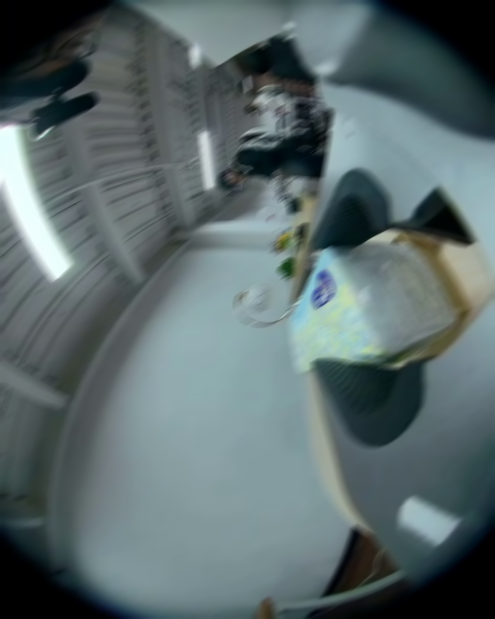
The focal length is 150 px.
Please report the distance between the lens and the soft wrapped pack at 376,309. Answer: 0.06 m
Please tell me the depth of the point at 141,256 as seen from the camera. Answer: 2.07 m
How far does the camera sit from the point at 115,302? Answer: 1.59 m
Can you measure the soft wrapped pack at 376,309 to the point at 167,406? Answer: 1.41 m
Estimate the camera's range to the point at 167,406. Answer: 0.98 m
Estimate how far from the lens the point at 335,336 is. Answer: 0.08 m
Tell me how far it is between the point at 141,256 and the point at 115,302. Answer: 0.91 m
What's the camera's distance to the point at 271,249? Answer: 2.44 m
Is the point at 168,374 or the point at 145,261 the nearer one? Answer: the point at 168,374
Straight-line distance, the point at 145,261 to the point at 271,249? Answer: 2.20 m
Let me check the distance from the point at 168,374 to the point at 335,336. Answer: 1.41 m
